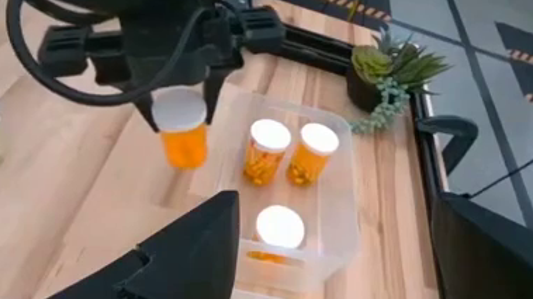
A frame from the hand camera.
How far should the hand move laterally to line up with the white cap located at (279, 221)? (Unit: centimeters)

2.9 cm left.

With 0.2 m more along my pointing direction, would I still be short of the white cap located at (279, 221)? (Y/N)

Y.

